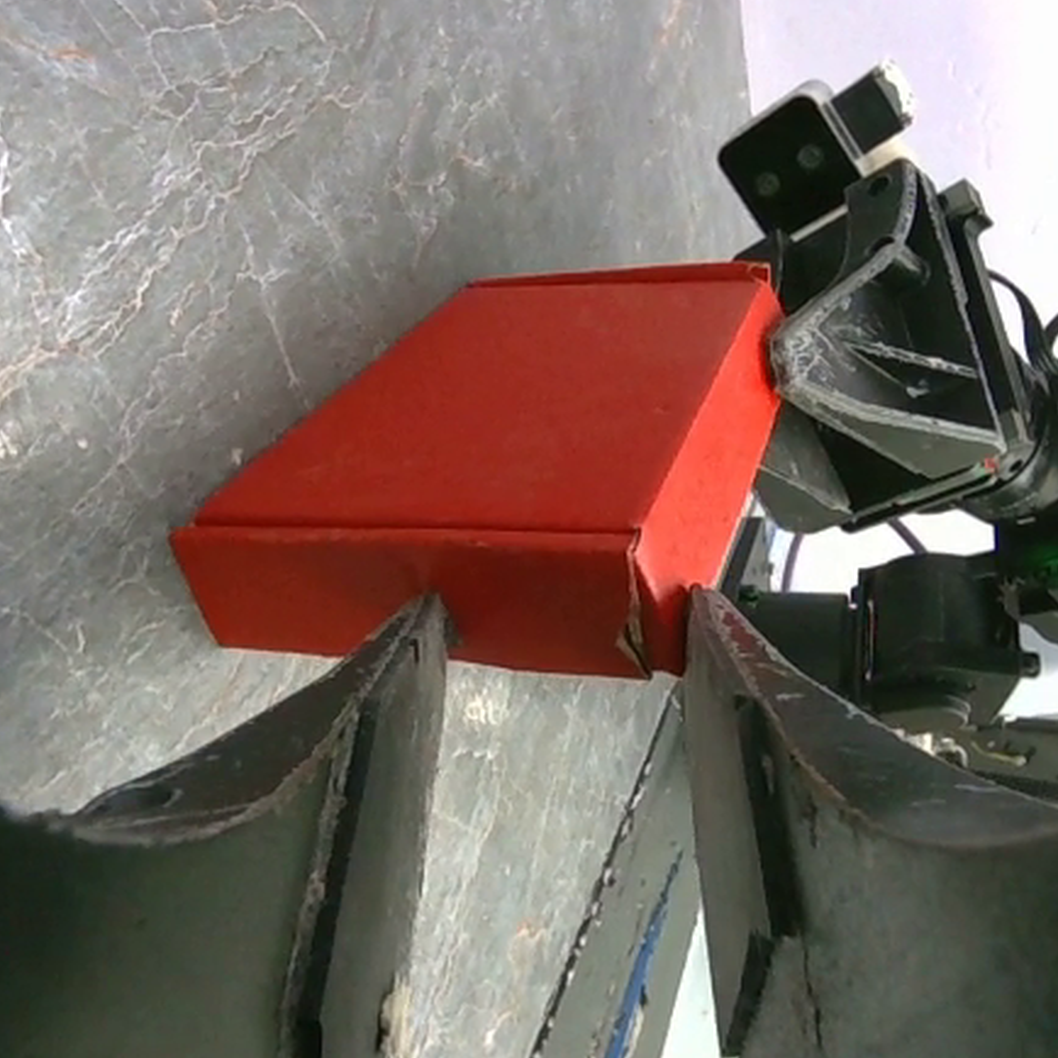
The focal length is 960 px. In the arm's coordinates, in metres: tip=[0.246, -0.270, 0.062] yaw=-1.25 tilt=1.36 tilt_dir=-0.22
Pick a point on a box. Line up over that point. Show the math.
Box: pixel (508, 449)
Going straight down, the gripper lands at: (555, 614)
Gap right in the image ~ 0.009 m (as if seen from straight overhead; perspective puts the point's pixel left of the landing spot)
Gap up in the image ~ 0.028 m
Image right, in the arm's axes = (cos(yaw), sin(yaw)) = (cos(-1.25), sin(-1.25)) = (0.315, -0.949)
Image up, in the arm's axes = (-sin(yaw), cos(yaw)) = (0.949, 0.315)
Move = gap right * image right + gap up * image up = 0.009 * (0.315, -0.949) + 0.028 * (0.949, 0.315) = (0.029, 0.000) m
New position = tip + move = (0.246, -0.270) + (0.029, 0.000) = (0.275, -0.270) m
Length of the move = sqrt(0.029**2 + 0.000**2) = 0.029 m
Already lined up (within 0.02 m)? 0.029 >= 0.02, so no
